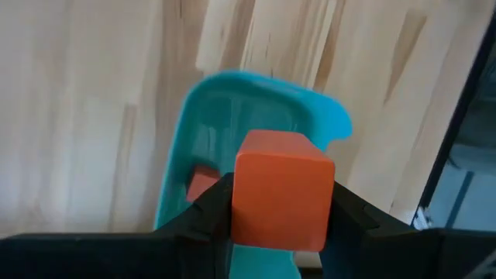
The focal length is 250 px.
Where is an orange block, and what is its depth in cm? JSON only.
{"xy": [282, 188], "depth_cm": 7.7}
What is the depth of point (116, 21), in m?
0.221
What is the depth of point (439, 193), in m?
0.387
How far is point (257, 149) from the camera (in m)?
0.081
